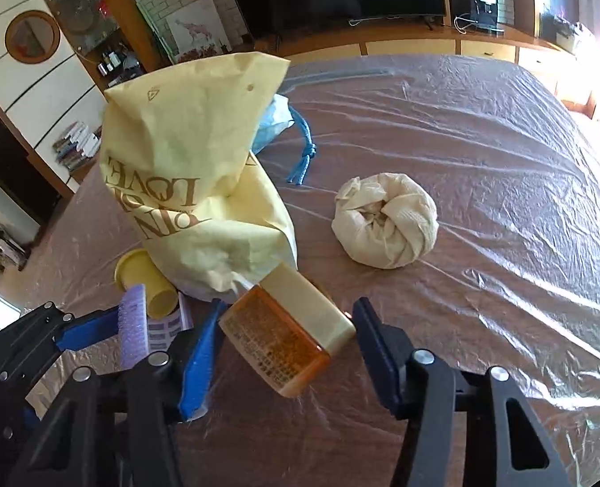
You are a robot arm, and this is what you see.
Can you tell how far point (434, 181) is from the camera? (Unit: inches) 6.4 inches
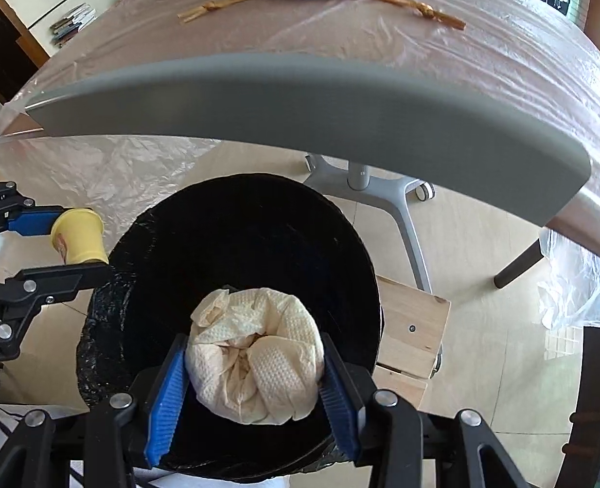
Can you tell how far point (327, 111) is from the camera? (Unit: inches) 3.8 inches
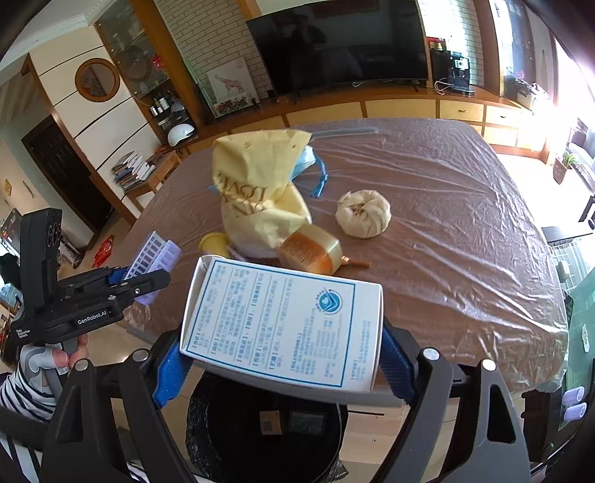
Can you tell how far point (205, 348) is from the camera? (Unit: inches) 3.2 inches
